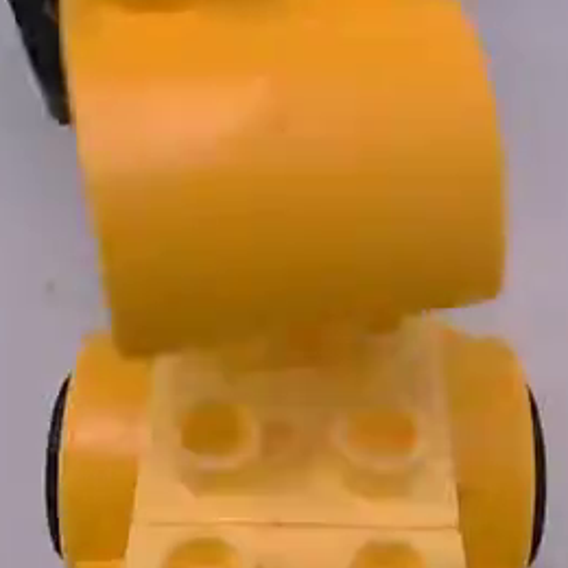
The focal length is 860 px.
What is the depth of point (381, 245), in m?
0.07
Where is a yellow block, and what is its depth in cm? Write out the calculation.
Position in the image: (282, 105)
Edges: (75, 119), (481, 56)
Apparent size = √((481 - 75)² + (119 - 56)²) = 411 px
Actual size ≈ 3.1 cm
Depth = focal length × actual size / apparent size = 860 × 3.1 / 411 = 6.5 cm
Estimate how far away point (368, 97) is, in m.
0.06
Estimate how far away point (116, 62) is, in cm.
6.4
